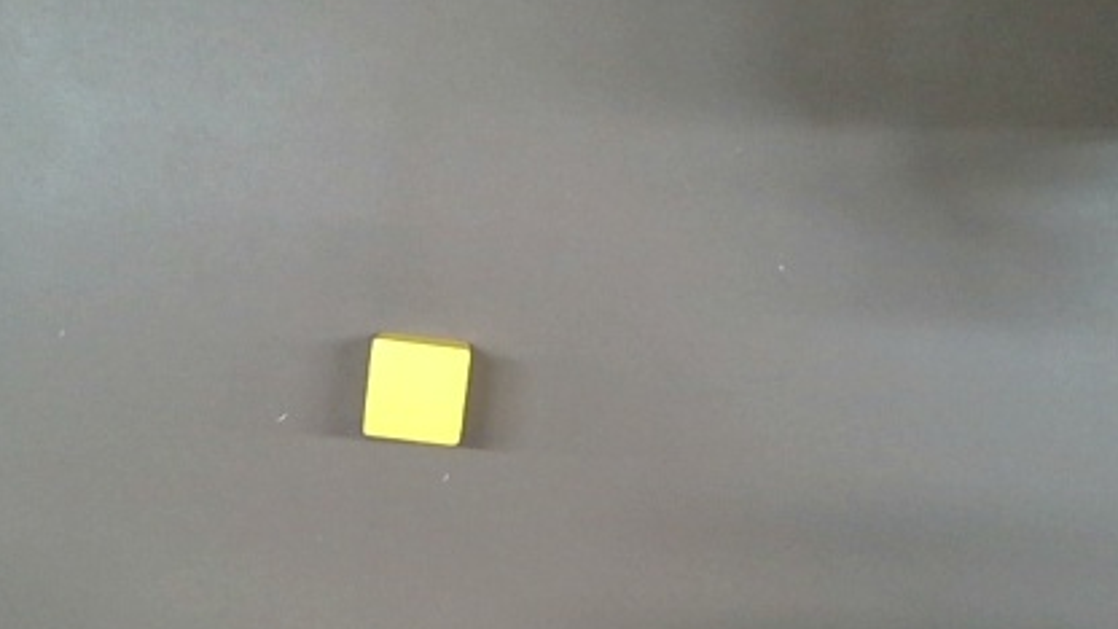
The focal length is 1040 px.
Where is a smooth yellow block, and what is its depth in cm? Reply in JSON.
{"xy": [417, 377], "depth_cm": 52.4}
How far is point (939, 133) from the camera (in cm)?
54.8
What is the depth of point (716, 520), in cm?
58.1
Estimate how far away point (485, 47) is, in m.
0.546
